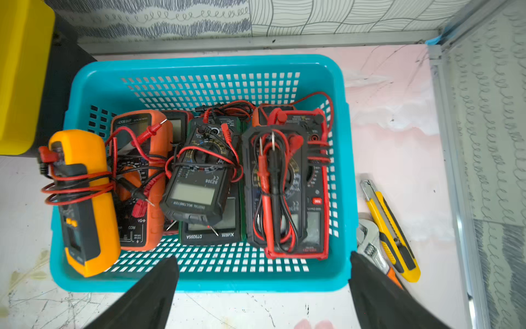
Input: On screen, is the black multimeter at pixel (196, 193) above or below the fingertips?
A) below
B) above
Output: B
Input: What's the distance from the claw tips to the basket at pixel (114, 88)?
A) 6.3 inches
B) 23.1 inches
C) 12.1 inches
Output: C
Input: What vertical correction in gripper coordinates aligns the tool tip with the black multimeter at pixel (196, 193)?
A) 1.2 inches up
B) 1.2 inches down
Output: B
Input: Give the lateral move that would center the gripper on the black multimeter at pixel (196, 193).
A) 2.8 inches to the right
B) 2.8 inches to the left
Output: B
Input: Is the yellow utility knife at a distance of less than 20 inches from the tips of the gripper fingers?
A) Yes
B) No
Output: A
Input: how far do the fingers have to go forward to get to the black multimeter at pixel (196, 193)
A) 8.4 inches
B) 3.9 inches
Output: B
